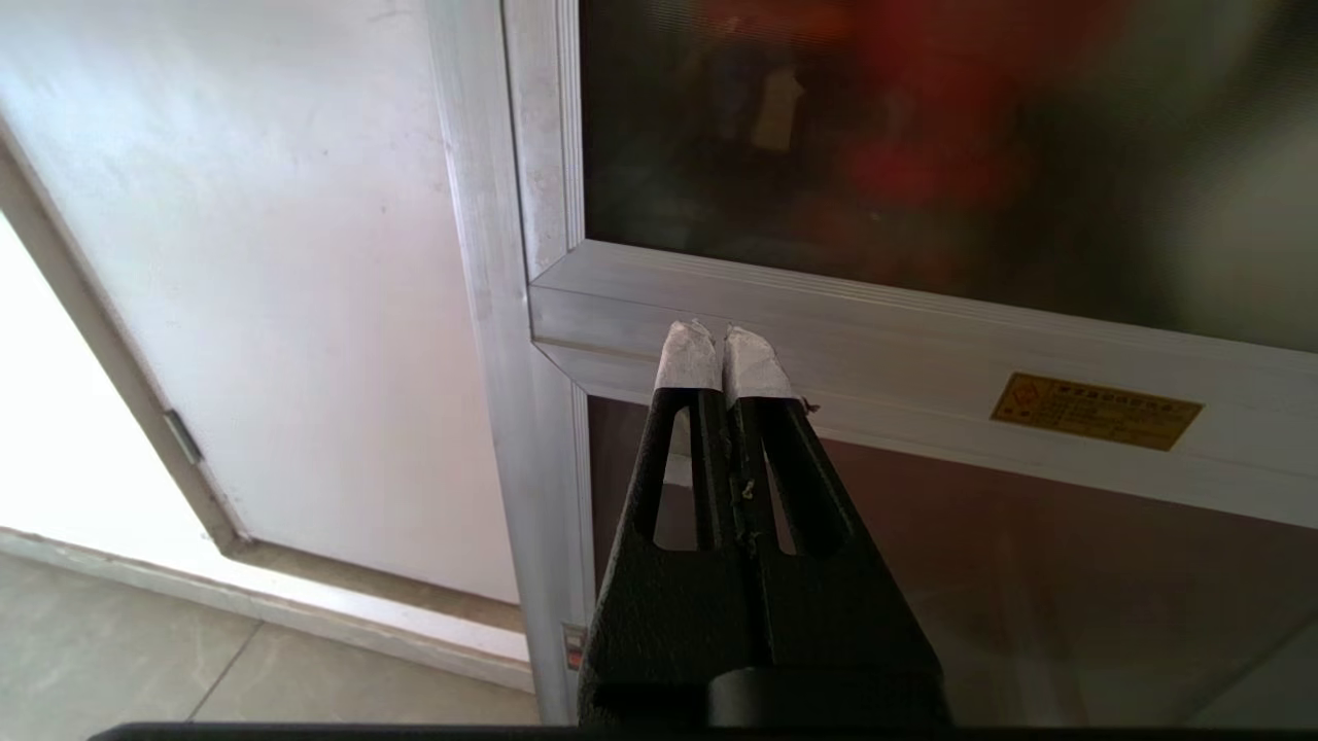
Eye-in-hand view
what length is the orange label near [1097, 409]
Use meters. 0.087 m.
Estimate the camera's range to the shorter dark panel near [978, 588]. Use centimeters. 43.2 cm.
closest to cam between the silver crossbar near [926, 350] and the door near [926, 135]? The door.
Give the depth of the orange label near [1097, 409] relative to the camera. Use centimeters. 32.6 cm.
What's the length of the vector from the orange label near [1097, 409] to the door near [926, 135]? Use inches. 6.5 in.
